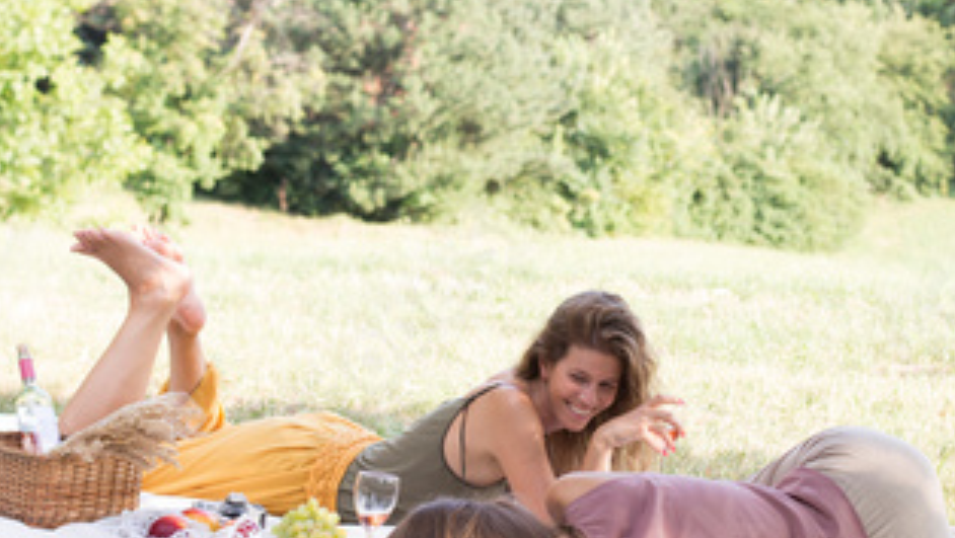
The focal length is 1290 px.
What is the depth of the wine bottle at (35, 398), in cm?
425.8
